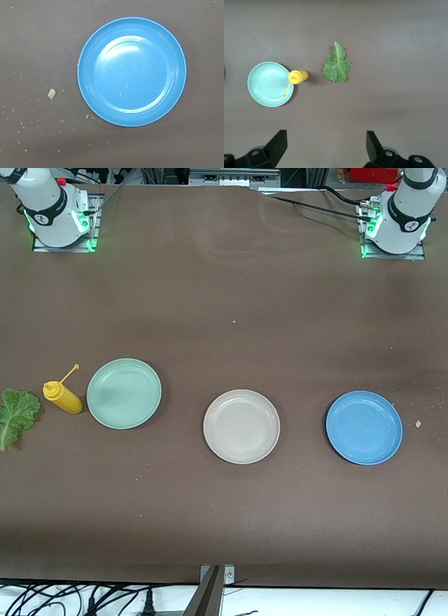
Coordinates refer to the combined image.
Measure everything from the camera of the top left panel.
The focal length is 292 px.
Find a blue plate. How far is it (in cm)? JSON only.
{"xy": [132, 71], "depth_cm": 54.7}
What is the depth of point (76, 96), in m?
0.563
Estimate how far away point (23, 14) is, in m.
0.547
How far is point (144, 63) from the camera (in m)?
0.544
